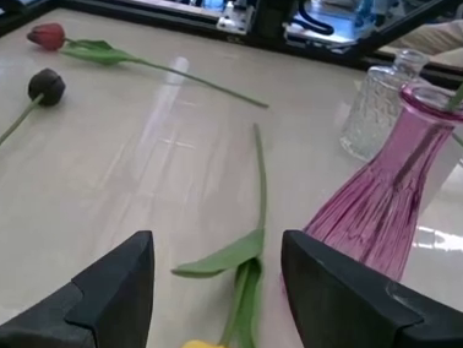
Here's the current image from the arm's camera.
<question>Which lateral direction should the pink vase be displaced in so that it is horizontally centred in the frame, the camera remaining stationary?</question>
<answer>left</answer>
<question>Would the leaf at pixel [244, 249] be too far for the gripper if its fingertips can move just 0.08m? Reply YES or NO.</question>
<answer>YES</answer>
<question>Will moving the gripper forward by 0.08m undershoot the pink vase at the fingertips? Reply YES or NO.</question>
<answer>YES</answer>
